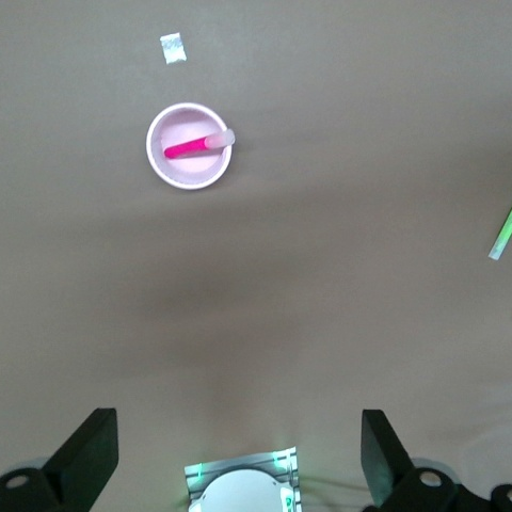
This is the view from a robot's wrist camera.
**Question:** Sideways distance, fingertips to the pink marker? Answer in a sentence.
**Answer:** The lateral shift required before the jaws line up with the pink marker is 3.8 cm to the left.

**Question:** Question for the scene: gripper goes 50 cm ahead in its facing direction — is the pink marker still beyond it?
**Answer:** no

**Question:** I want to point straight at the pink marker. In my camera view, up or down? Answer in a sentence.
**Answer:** For pointing at the pink marker, the required shift in the wrist image is up.

